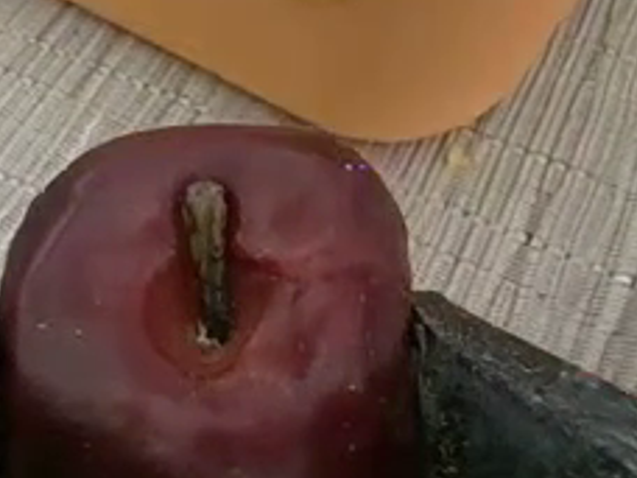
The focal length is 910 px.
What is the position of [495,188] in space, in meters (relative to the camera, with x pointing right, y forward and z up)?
(0.034, 0.190, 0.010)

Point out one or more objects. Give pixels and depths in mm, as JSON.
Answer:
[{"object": "woven mat", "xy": [616, 155], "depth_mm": 198}, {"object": "dark-red fruit", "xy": [210, 364], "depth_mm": 95}]

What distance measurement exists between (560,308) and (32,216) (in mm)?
107

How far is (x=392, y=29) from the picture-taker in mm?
144

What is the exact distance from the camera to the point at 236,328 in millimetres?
99

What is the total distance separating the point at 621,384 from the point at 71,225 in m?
0.109

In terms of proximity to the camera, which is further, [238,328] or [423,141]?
[423,141]

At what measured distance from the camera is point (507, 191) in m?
0.190

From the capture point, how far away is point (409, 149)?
19.3 centimetres

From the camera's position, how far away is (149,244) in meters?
0.099

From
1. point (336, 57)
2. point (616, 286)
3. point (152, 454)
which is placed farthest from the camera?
point (616, 286)

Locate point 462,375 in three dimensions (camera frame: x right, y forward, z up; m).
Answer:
(0.013, 0.090, -0.013)

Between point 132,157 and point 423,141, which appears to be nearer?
point 132,157

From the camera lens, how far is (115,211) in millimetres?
100

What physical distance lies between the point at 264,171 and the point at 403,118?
7.1 centimetres

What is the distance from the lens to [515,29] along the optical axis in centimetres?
15.6

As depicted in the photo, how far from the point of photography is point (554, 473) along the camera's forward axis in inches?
3.04

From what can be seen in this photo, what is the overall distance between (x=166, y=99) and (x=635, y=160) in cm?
9.6
